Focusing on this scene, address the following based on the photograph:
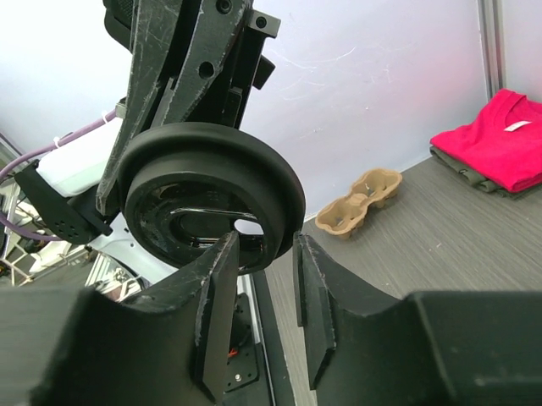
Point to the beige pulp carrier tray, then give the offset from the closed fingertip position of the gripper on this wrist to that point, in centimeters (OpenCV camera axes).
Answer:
[360, 203], offset (18.9, -1.6, 55.2)

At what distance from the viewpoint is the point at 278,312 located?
65.6 centimetres

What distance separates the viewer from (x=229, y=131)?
130 millimetres

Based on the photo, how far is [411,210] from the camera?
698 millimetres

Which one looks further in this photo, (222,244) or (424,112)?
(424,112)

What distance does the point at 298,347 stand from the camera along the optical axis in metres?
0.579

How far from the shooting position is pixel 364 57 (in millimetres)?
704

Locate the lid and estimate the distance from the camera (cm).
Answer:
(207, 190), 13.7 cm

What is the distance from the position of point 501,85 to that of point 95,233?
898mm

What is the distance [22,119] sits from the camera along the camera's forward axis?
650 mm

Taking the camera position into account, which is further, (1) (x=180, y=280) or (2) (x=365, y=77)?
(2) (x=365, y=77)

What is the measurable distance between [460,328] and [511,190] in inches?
26.12

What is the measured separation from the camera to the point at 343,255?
689 mm

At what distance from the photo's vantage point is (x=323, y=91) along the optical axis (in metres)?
0.728

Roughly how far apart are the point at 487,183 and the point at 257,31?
593mm

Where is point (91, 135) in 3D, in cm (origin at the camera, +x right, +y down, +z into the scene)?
(-20.0, -7.4, 36.5)

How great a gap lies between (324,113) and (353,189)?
18.3 cm

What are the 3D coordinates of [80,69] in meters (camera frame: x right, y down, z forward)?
(-0.363, -0.252, 0.622)

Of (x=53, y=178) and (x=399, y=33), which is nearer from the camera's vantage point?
(x=53, y=178)
